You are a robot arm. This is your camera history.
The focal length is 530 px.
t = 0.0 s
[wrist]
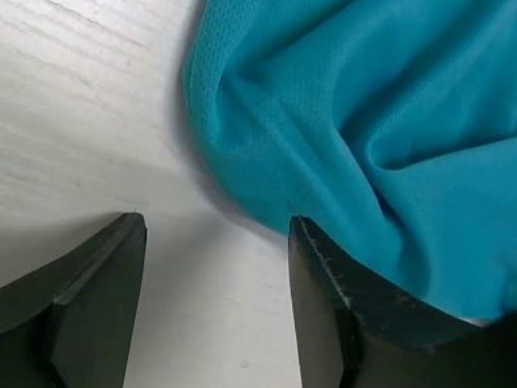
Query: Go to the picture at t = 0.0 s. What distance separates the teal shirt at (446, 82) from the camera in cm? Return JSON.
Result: {"answer_cm": 18.5}
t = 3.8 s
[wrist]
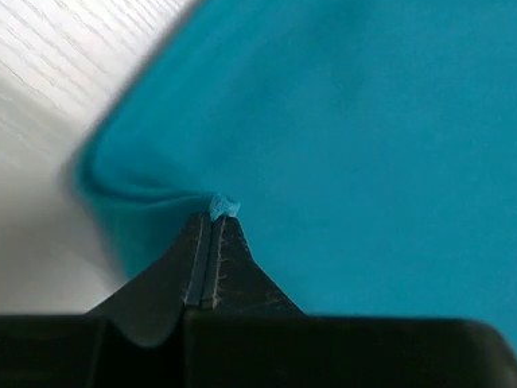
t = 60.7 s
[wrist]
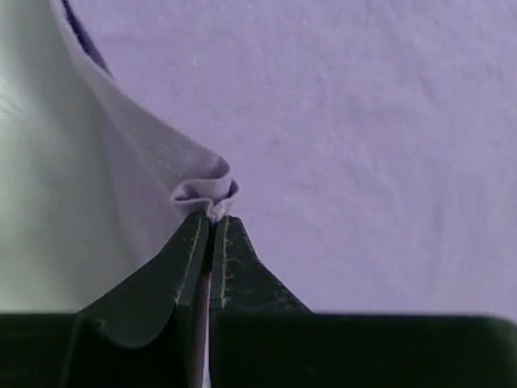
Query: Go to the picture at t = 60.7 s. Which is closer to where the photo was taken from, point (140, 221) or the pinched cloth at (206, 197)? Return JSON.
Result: {"answer": "pinched cloth at (206, 197)"}
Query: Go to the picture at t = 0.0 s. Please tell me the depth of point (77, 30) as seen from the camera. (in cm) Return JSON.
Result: {"answer_cm": 12.5}
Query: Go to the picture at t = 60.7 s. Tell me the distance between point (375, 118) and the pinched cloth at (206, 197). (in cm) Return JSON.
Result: {"answer_cm": 19.4}
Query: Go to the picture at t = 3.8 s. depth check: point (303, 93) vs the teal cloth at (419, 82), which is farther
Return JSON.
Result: {"answer": "teal cloth at (419, 82)"}
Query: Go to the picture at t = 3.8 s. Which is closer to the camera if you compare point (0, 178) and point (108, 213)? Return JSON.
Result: {"answer": "point (0, 178)"}
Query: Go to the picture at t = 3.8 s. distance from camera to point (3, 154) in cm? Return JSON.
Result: {"answer_cm": 13.9}
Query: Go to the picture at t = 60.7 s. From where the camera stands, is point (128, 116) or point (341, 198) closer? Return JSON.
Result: {"answer": "point (128, 116)"}
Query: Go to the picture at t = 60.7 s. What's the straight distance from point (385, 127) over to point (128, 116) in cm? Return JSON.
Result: {"answer_cm": 19.6}
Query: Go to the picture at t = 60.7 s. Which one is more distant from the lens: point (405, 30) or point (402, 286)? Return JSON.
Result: {"answer": "point (402, 286)"}
